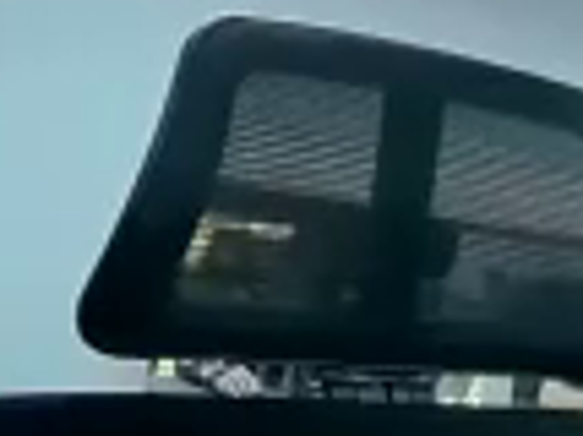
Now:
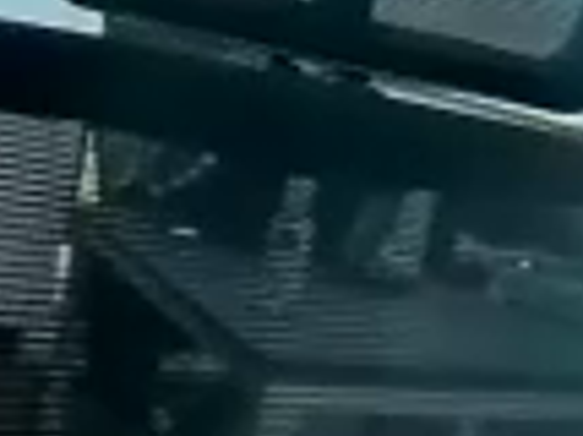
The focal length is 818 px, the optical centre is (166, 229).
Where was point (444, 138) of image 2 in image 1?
[493, 435]
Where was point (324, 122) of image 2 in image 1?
out of view
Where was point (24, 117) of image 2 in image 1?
out of view
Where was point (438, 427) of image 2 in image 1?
out of view
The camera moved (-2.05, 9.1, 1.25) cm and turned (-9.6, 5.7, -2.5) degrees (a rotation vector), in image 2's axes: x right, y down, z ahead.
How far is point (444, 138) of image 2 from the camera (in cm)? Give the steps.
Match in image 1: (493, 435)
Lens distortion: too large to triangulate
Depth by eye ≈ 41.6 cm
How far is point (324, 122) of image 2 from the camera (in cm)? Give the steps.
Match in image 1: out of view, so can't triangulate
Depth by eye ≈ 39.1 cm
